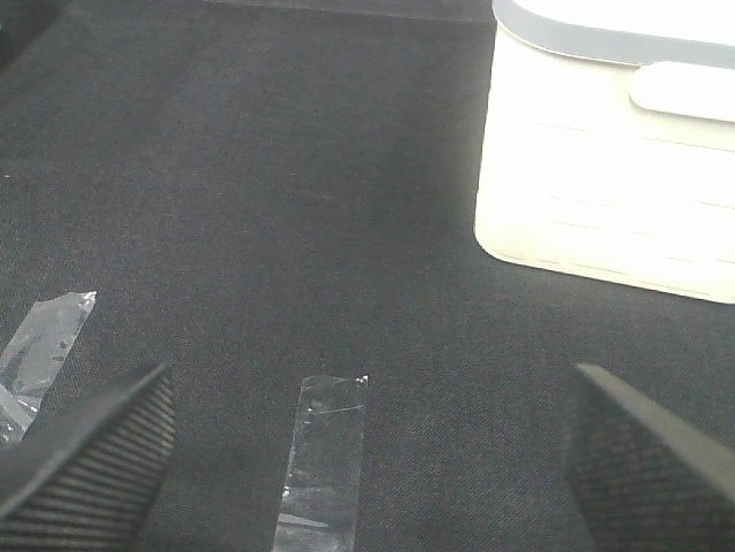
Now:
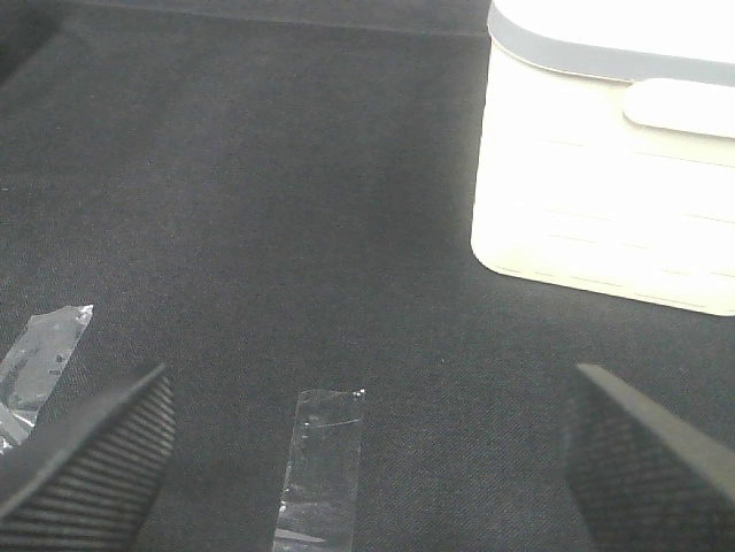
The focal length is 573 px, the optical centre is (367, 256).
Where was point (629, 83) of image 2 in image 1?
[637, 67]
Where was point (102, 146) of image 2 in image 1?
[104, 133]
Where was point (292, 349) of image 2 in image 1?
[295, 335]
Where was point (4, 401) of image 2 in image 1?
[7, 387]
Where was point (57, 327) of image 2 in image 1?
[61, 313]
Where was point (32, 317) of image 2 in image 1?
[35, 304]
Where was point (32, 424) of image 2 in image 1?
[36, 412]
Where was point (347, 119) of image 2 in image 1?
[350, 105]
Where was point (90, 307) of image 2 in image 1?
[93, 294]
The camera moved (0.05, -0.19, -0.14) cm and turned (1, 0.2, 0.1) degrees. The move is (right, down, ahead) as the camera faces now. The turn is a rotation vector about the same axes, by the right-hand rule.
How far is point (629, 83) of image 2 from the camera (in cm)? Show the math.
Match in image 1: (637, 67)
Lens distortion: small
With the camera's turn undone = (637, 67) rotated by (-1, -0.2, -0.1) degrees = (633, 78)
Parallax in y = 78 - 83 = -5 px, too small to triangulate
Depth by eye ~ 29.6 cm
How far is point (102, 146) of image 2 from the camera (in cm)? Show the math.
Match in image 1: (104, 133)
Lens distortion: small
With the camera's turn undone = (104, 133) rotated by (-1, -0.2, -0.1) degrees = (102, 144)
Parallax in y = 144 - 146 = -2 px, too small to triangulate
Depth by eye ~ 55.7 cm
